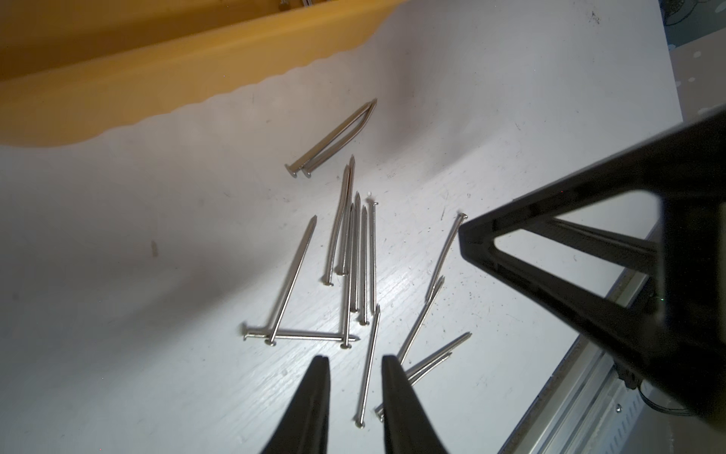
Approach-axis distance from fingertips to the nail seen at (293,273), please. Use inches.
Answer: Roughly 2.5 in
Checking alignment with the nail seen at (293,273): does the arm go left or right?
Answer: Left
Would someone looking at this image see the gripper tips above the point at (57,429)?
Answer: Yes
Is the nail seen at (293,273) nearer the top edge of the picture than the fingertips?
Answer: Yes
